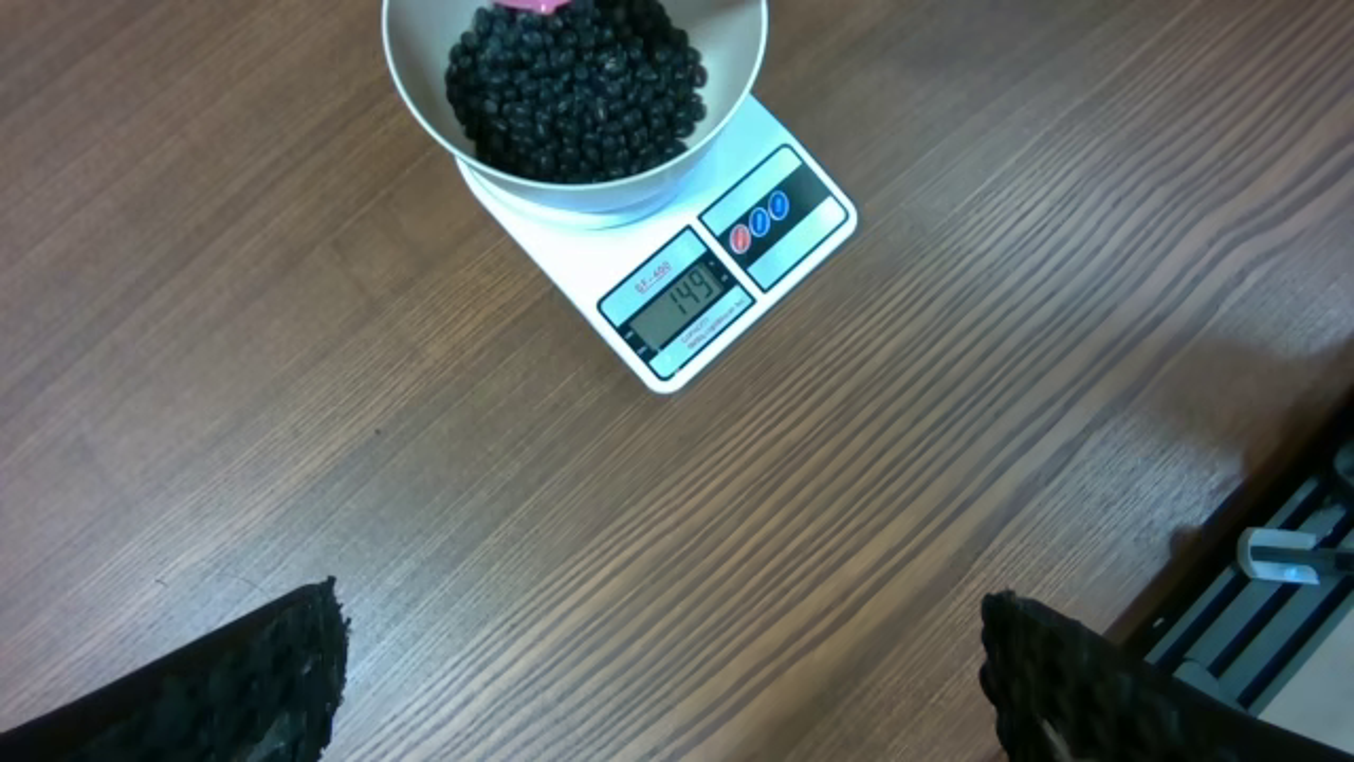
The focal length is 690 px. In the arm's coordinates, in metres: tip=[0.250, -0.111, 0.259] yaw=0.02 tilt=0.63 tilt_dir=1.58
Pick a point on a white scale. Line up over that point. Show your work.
White scale: at (680, 276)
Going straight down, the gripper lands at: (673, 533)
Gap right in the picture ~ 0.002 m
Gap up in the picture ~ 0.135 m
Picture right, in the arm's axes = (cos(yaw), sin(yaw)) = (cos(0.02), sin(0.02)) = (1.000, 0.020)
Picture up, in the arm's axes = (-sin(yaw), cos(yaw)) = (-0.020, 1.000)
Move = gap right * picture right + gap up * picture up = 0.002 * (1.000, 0.020) + 0.135 * (-0.020, 1.000) = (-0.001, 0.135) m
Target = tip + move = (0.250, -0.111) + (-0.001, 0.135) = (0.249, 0.024) m
Distance to move = sqrt((-0.001)**2 + 0.135**2) = 0.135 m
Lined up to begin with (within 0.02 m)? 0.135 >= 0.02, so no
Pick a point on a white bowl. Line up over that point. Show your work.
White bowl: at (726, 60)
Going straight down, the gripper lands at: (673, 533)
Gap right in the picture ~ 0.023 m
Gap up in the picture ~ 0.234 m
Picture right, in the arm's axes = (cos(yaw), sin(yaw)) = (cos(0.02), sin(0.02)) = (1.000, 0.020)
Picture up, in the arm's axes = (-sin(yaw), cos(yaw)) = (-0.020, 1.000)
Move = gap right * picture right + gap up * picture up = 0.023 * (1.000, 0.020) + 0.234 * (-0.020, 1.000) = (0.018, 0.234) m
Target = tip + move = (0.250, -0.111) + (0.018, 0.234) = (0.268, 0.123) m
Distance to move = sqrt(0.018**2 + 0.234**2) = 0.235 m
Lined up to begin with (within 0.02 m)? 0.235 >= 0.02, so no
